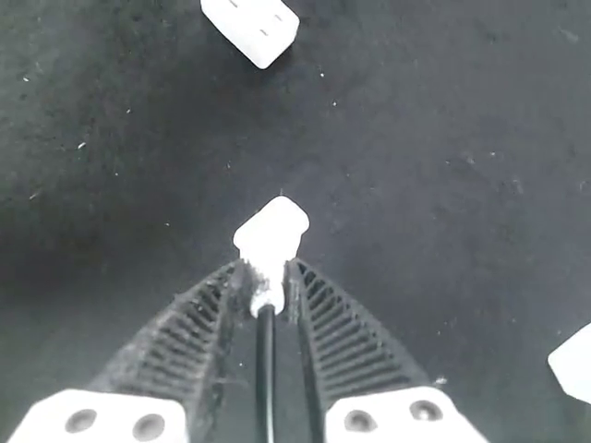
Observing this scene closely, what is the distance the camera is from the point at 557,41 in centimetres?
28.1

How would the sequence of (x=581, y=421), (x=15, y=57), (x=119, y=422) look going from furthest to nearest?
1. (x=581, y=421)
2. (x=15, y=57)
3. (x=119, y=422)

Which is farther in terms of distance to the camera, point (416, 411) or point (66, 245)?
point (66, 245)

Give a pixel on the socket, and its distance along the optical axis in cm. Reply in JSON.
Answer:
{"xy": [252, 26], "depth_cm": 22.2}

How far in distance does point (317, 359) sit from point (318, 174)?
0.16m

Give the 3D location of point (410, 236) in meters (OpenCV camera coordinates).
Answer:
(0.072, 0.013, 0.253)

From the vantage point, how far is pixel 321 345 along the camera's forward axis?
0.313 feet

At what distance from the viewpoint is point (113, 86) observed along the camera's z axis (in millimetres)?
226

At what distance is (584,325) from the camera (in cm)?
27.2

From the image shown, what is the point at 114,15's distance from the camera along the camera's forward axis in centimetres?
22.8

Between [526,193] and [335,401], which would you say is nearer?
[335,401]

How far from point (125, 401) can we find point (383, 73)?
0.763ft

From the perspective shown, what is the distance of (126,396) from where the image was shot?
3.04 inches

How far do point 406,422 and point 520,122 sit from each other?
255 mm

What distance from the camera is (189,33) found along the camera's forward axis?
0.770 ft

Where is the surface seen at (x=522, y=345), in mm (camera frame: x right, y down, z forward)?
(145, 81, 263)

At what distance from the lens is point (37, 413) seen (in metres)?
0.07

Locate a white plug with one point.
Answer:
(270, 233)

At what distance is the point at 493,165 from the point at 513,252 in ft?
0.18
